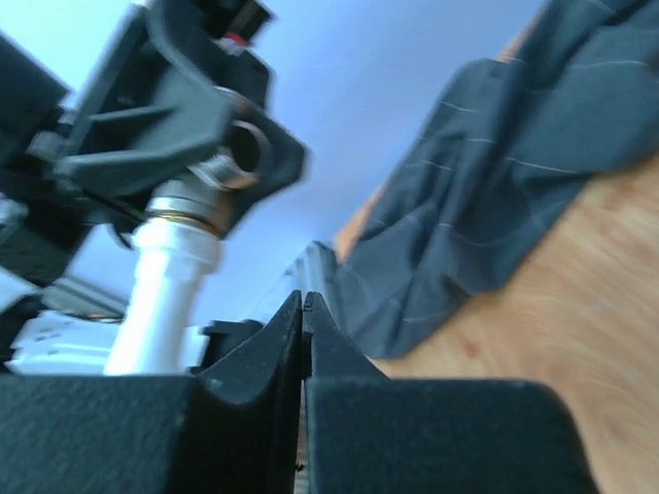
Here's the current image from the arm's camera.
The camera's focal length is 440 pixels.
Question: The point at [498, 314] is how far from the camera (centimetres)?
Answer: 37.5

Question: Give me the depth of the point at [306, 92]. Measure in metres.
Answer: 0.608

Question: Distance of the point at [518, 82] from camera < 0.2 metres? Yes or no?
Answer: no

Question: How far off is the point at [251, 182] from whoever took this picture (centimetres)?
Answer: 14.4

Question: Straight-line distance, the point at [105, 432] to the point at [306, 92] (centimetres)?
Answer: 62.0

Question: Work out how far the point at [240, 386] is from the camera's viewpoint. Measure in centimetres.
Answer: 7.3

